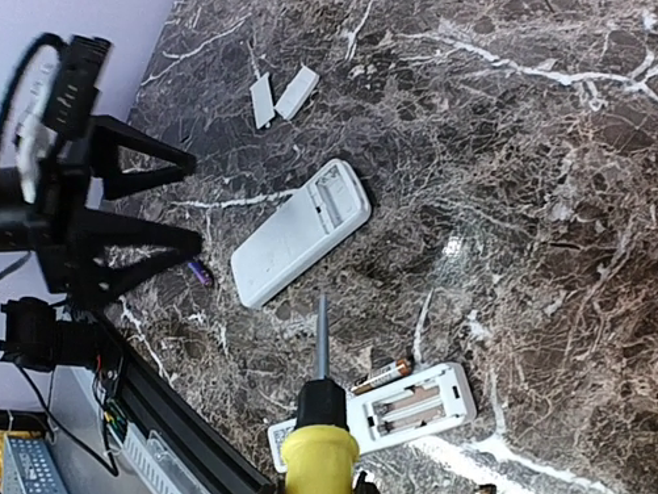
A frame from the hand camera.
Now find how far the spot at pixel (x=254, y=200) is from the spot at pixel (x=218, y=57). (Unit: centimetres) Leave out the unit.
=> 23.1
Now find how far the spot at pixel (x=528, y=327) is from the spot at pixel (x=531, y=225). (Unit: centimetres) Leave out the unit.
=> 5.7
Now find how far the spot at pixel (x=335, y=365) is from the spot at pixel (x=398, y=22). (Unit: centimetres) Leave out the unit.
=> 26.9
